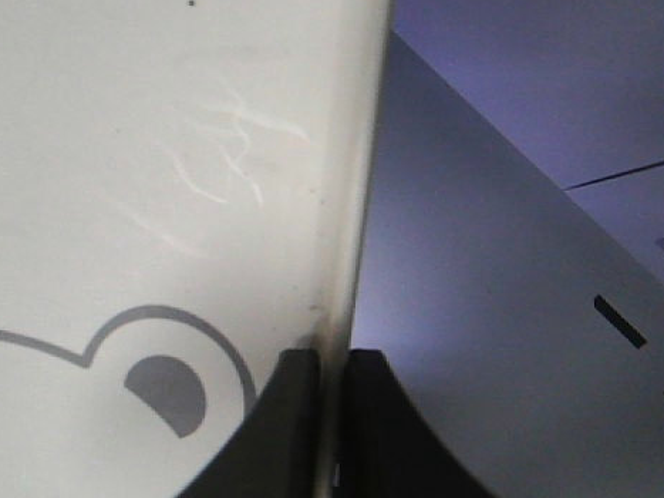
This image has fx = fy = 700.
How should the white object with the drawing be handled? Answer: Grip it gently by its edge so its printed surface doesn't get more scratched or creased.
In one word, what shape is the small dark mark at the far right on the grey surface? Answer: Rectangular
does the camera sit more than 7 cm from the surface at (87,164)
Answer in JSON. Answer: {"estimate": true}
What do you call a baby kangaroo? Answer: A joey
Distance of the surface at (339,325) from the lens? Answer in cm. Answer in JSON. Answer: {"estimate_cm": 12.4}
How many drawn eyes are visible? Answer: Just one
